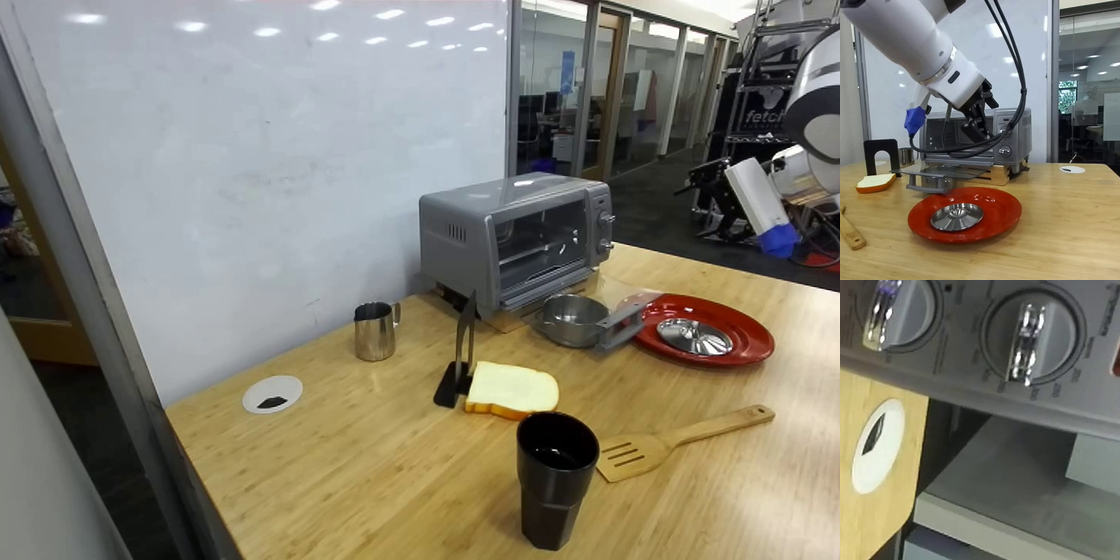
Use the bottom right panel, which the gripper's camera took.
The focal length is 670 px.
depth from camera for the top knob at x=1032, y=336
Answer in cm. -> The depth is 28 centimeters.
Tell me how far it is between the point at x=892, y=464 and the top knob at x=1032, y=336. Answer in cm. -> Roughly 40 centimeters in a straight line.
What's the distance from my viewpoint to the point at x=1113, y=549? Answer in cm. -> Somewhere near 293 centimeters.
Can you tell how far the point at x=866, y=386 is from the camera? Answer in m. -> Depth: 0.55 meters.
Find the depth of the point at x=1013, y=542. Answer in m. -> It's 2.96 meters away.
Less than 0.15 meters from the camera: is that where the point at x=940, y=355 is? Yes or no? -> No.
